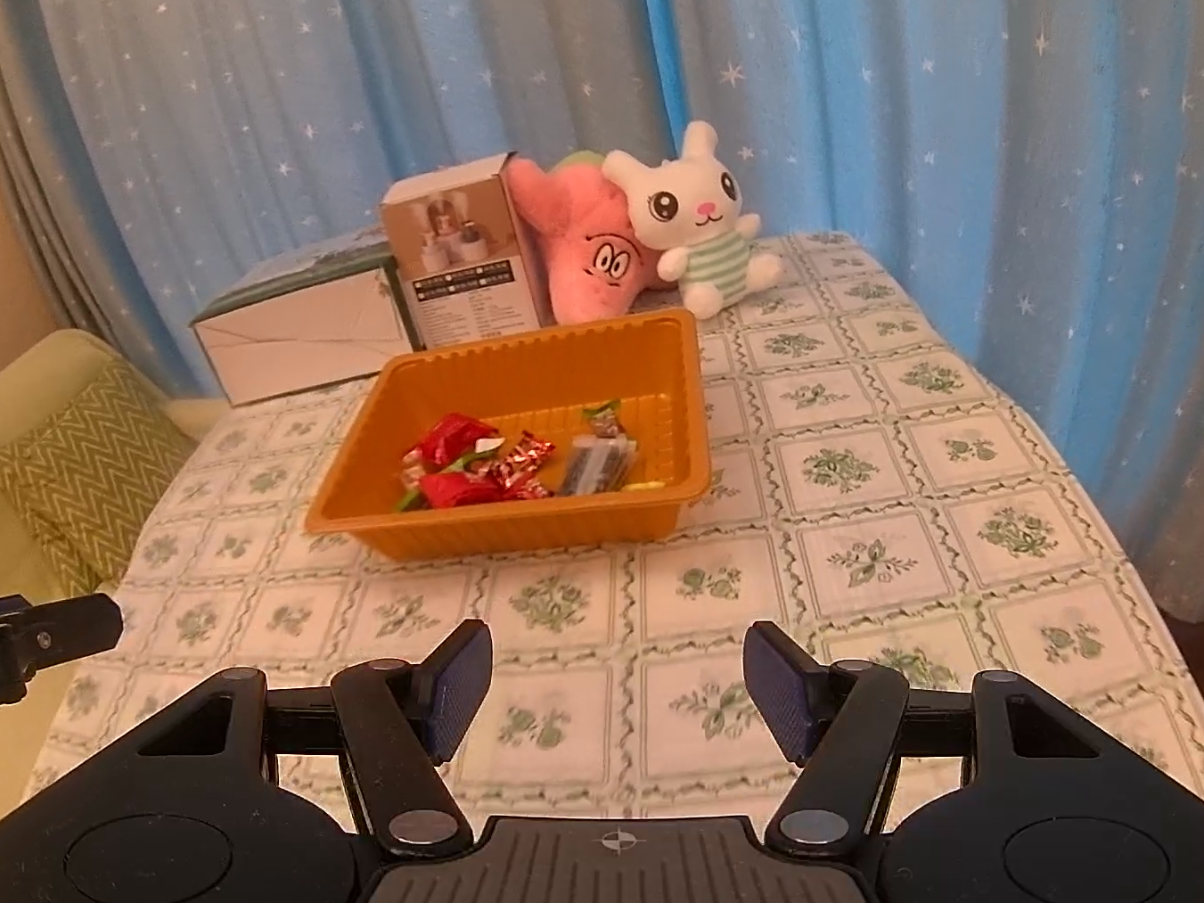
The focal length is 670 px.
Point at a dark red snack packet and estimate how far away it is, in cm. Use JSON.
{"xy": [453, 435], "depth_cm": 52.7}
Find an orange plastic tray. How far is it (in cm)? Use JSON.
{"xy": [518, 383], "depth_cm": 56.5}
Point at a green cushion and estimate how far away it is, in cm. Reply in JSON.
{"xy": [86, 475], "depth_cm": 102.7}
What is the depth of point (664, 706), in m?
0.343
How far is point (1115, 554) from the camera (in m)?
0.336
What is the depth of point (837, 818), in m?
0.058
